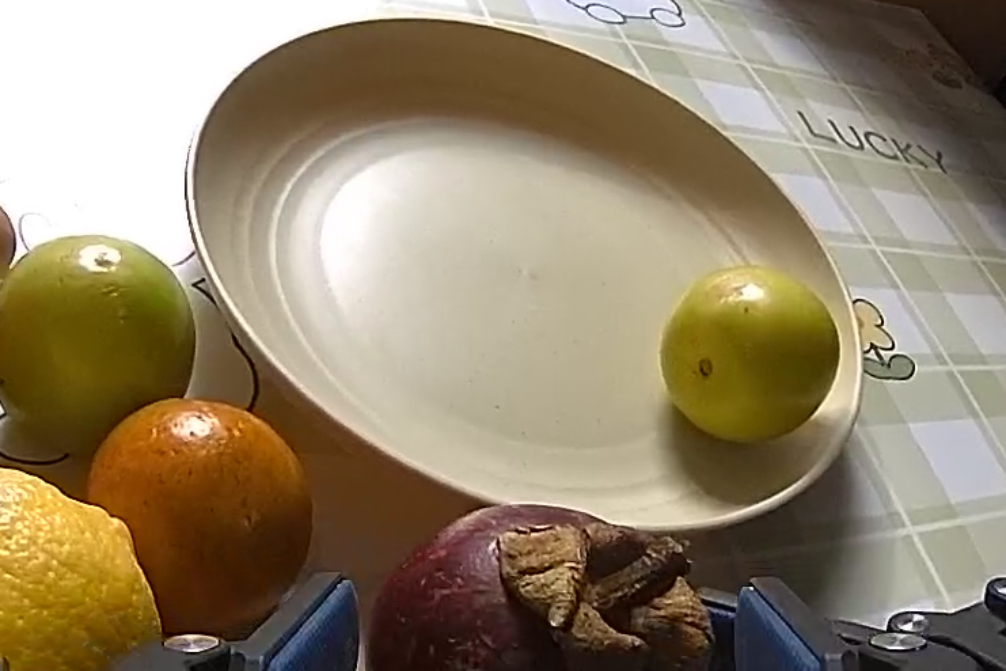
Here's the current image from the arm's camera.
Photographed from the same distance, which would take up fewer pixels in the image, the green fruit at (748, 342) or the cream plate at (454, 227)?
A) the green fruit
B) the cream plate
A) the green fruit
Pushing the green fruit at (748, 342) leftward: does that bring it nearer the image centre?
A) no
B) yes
B) yes
